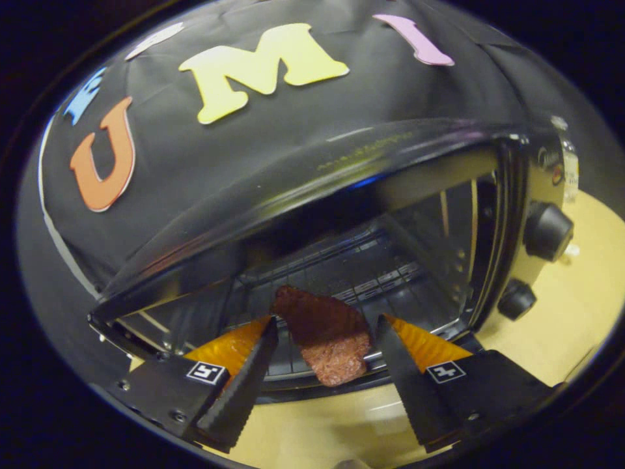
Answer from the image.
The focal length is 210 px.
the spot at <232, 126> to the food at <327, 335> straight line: 45 centimetres
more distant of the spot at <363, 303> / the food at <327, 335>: the spot at <363, 303>
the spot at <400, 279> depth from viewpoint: 20 centimetres
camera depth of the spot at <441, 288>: 16 centimetres
